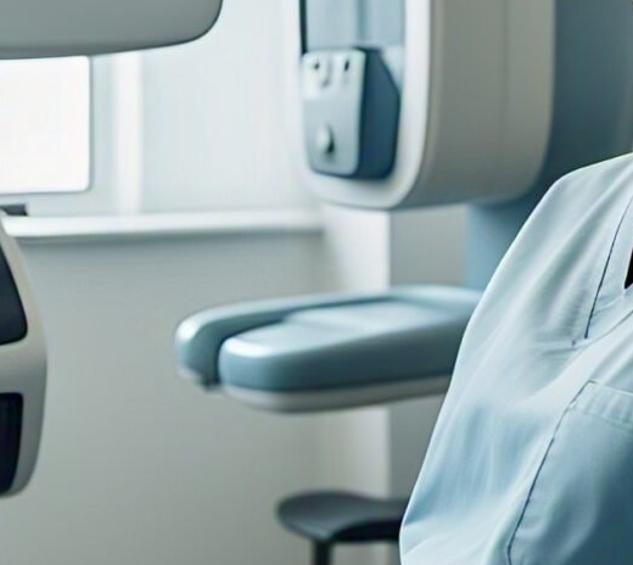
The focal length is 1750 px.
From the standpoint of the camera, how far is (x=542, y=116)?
211 cm

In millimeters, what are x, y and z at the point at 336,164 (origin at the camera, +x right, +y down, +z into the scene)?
(26, -149, 2223)

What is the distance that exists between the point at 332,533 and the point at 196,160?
0.80 m

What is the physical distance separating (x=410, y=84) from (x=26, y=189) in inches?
43.7

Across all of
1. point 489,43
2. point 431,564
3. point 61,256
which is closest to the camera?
point 431,564

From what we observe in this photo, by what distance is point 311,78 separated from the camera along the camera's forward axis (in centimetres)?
227

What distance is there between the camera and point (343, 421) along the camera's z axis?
3.11 m

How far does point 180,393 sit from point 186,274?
203mm

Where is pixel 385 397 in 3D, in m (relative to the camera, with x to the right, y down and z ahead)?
(0.08, 0.14, 2.10)

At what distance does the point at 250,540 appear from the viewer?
3.12 metres

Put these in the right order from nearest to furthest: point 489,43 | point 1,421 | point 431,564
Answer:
point 431,564, point 1,421, point 489,43

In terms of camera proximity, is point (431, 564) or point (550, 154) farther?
point (550, 154)

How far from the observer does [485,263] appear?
2.28 m

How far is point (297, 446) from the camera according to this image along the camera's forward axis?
124 inches

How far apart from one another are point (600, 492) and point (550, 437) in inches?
2.2

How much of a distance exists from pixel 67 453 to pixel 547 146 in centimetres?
114

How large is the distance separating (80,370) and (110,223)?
245mm

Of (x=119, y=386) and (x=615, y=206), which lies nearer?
(x=615, y=206)

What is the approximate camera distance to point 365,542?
268 centimetres

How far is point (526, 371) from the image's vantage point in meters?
1.13

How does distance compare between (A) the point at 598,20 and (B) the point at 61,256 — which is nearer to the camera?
(A) the point at 598,20

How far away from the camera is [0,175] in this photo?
3.00 metres

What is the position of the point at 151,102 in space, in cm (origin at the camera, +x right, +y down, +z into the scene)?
(-28, -31, 304)
